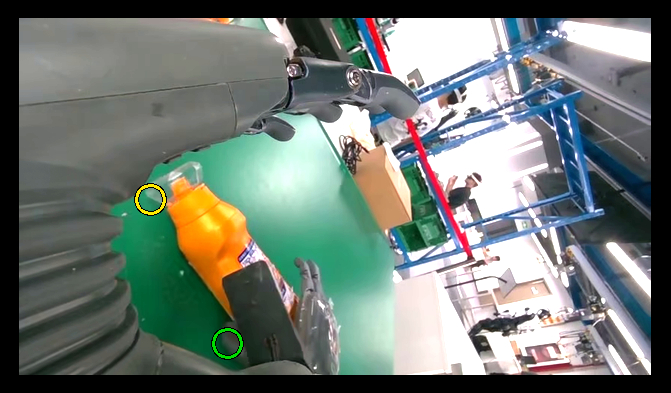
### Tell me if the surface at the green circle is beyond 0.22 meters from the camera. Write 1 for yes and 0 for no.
1

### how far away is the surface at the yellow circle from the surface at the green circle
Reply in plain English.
0.187 meters or so.

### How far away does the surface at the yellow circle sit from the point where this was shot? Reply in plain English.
Approximately 0.358 meters.

